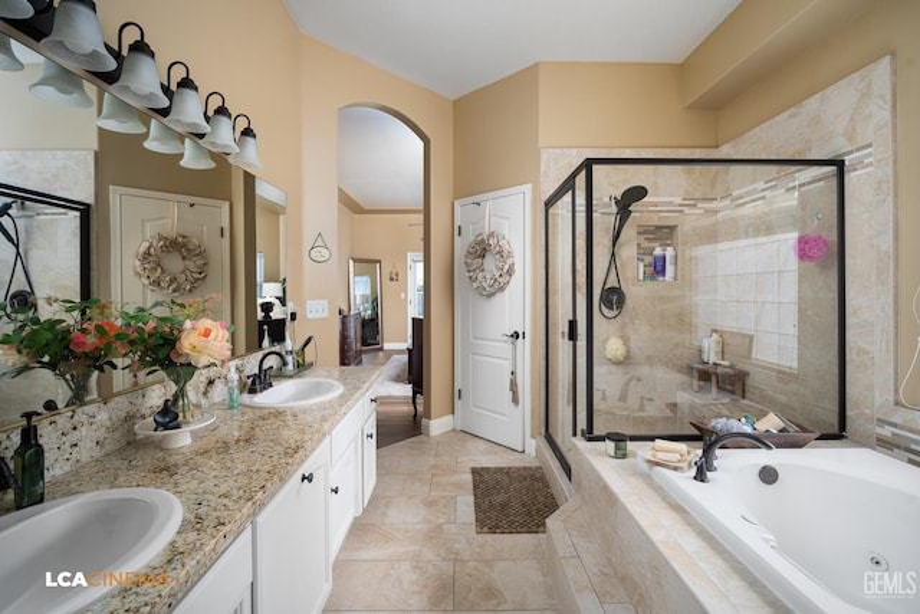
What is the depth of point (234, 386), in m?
1.568
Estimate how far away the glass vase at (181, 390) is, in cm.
122.9
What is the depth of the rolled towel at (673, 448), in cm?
154.1
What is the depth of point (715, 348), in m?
2.523
